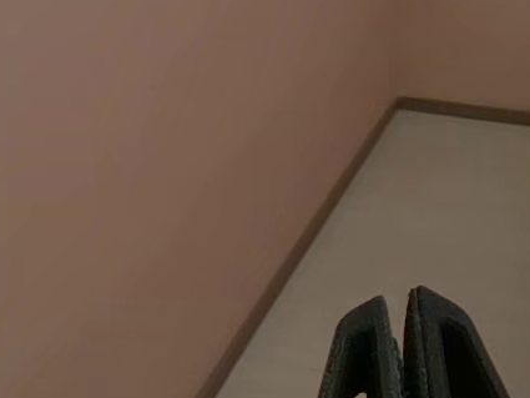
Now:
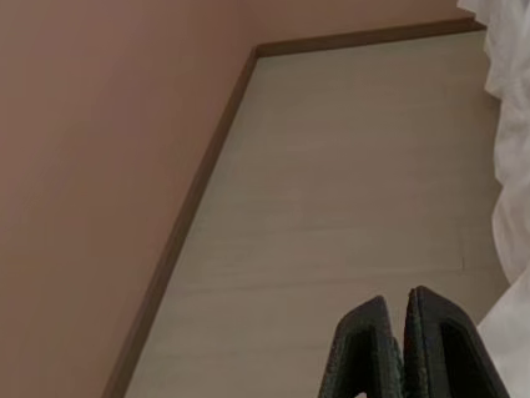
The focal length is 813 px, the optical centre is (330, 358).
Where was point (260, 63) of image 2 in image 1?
[397, 115]
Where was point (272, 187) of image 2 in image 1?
[375, 264]
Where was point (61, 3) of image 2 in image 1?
[215, 82]
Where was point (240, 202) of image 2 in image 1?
[340, 273]
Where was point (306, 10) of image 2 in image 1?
[457, 76]
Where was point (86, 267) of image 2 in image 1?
[173, 336]
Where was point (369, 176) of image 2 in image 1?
[473, 278]
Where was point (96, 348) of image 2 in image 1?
out of view
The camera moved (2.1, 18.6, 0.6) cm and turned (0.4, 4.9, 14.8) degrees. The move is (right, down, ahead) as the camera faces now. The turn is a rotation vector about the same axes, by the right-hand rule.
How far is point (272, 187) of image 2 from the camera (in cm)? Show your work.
In image 1: (375, 264)
Lens distortion: small
Corrected for the turn = (375, 264) rotated by (-0.4, -4.9, -14.8) degrees = (281, 270)
Disparity in y = 270 - 187 = 83 px
Pixels from centre = 270 - 358 = -88 px
Depth = (focal length * move down - pixels from centre * move ahead) / disparity = (813 * 18.6 - (-88) * 0.6) / 83 = (15121.8 - (-52.8)) / 83 = 15174.6 / 83 = 182.8 cm
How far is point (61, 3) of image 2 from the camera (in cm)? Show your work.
In image 1: (215, 82)
Lens distortion: small
Corrected for the turn = (215, 82) rotated by (-0.4, -4.9, -14.8) degrees = (76, 131)
Disparity in y = 131 - 3 = 128 px
Pixels from centre = 131 - 358 = -227 px
Depth = (focal length * move down - pixels from centre * move ahead) / disparity = (813 * 18.6 - (-227) * 0.6) / 128 = (15121.8 - (-136.2)) / 128 = 15258 / 128 = 119.2 cm
